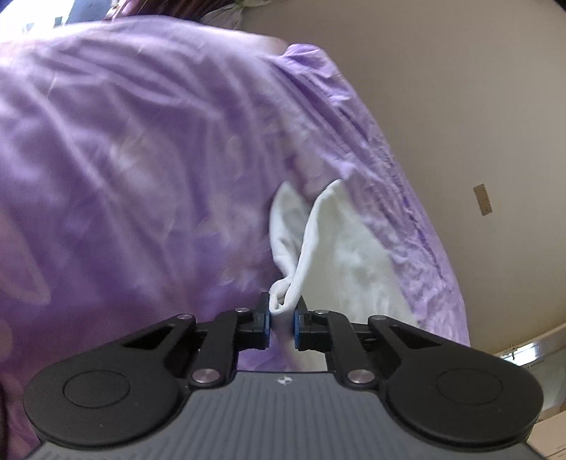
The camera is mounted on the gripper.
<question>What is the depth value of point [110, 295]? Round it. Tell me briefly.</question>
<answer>About 13 centimetres from the camera.</answer>
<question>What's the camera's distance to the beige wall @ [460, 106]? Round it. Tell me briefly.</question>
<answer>Estimated at 123 centimetres.</answer>
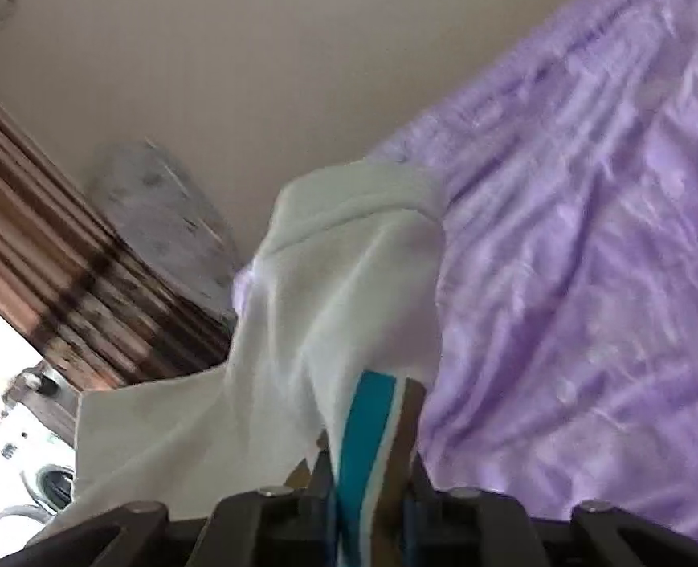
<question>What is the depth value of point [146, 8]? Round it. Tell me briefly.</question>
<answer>About 182 centimetres from the camera.</answer>
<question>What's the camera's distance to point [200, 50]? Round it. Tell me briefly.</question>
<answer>Estimated at 187 centimetres.</answer>
